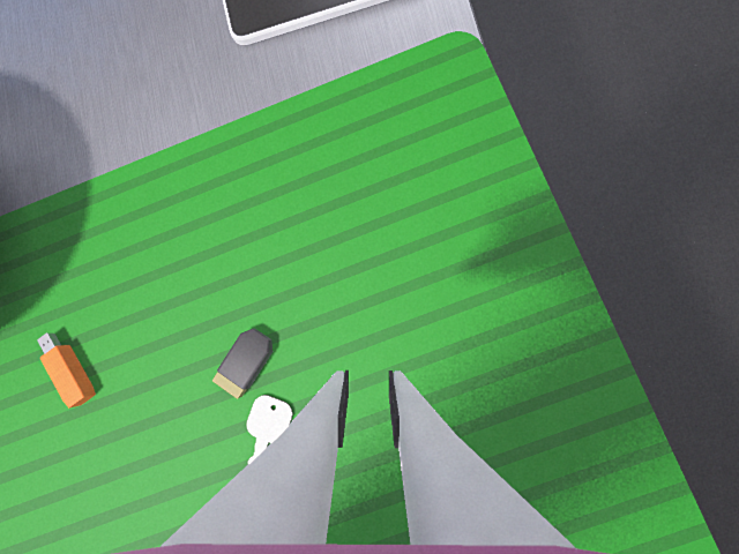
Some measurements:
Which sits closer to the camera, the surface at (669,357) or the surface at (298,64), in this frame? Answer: Pretty sure it's the surface at (298,64).
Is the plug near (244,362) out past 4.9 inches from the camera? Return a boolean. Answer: True
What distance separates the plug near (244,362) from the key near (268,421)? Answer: Looks like 1.5 inches.
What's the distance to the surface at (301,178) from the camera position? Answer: Looks like 11.0 inches.
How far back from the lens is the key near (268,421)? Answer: It's 10.2 inches away.
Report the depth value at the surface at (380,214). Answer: Roughly 10.7 inches.
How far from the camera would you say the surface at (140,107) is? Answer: I'd estimate 11.8 inches.
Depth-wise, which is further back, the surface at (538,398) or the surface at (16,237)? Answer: The surface at (16,237) is the farther one.
